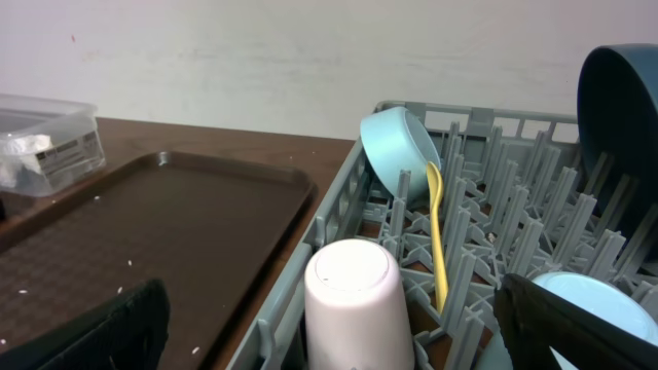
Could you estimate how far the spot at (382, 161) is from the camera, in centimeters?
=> The depth is 35.5 cm.
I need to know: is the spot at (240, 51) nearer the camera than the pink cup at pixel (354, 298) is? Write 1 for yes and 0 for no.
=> 0
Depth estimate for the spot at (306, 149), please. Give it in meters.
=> 0.592 m from the camera.
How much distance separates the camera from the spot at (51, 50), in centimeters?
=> Maybe 69.8 cm.
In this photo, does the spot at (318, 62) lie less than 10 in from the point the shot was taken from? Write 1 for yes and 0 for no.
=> 0
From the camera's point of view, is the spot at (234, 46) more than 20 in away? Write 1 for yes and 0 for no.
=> 1
